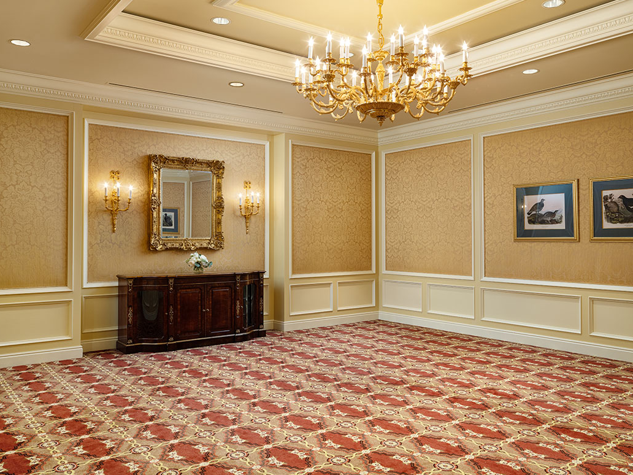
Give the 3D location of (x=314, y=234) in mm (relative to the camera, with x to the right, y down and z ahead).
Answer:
(-24, -55, 8768)

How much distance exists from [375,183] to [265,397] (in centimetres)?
546

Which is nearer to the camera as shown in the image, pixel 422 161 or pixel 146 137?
pixel 146 137

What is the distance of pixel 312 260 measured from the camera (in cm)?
874

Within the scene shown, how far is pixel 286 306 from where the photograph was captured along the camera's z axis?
330 inches

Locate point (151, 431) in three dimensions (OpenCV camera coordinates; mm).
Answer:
(-1248, 1462, 4063)

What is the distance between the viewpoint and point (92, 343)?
694 centimetres

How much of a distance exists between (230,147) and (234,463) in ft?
18.0

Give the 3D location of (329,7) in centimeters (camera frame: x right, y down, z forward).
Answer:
(12, -224, 521)

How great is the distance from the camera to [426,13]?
208 inches

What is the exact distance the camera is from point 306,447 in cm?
375

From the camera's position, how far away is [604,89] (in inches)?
256

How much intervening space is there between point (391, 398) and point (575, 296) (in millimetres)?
3317

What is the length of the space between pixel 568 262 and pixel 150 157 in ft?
18.8

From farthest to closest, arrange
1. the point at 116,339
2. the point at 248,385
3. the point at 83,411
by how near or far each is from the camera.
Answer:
the point at 116,339 → the point at 248,385 → the point at 83,411

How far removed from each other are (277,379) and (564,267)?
13.3ft

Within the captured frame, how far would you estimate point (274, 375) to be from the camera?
18.8 ft

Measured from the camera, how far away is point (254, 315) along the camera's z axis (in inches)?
308

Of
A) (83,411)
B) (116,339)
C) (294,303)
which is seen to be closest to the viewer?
(83,411)

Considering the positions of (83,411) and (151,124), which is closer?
(83,411)

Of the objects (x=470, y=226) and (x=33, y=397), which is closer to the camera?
(x=33, y=397)

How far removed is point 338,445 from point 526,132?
540 centimetres

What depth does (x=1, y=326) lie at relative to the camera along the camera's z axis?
6.15 meters
